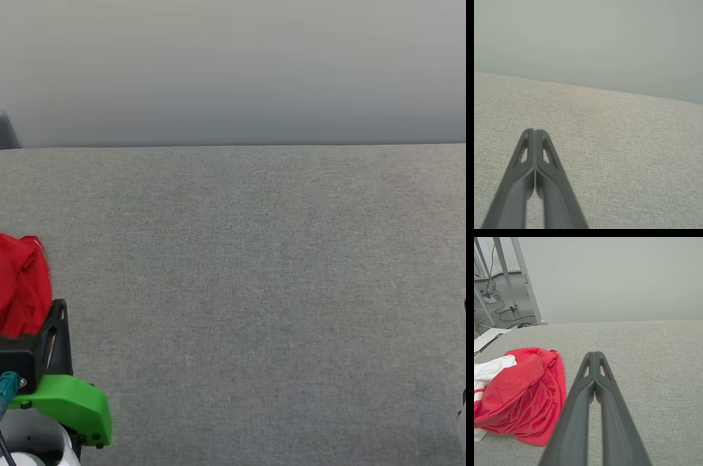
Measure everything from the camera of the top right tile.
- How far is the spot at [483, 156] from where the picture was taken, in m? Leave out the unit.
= 0.24
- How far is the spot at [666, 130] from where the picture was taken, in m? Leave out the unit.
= 0.39
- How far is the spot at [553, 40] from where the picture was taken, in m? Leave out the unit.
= 0.59
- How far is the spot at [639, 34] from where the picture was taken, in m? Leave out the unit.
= 0.59
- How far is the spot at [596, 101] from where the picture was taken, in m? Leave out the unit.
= 0.43
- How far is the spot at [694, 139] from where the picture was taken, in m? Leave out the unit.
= 0.39
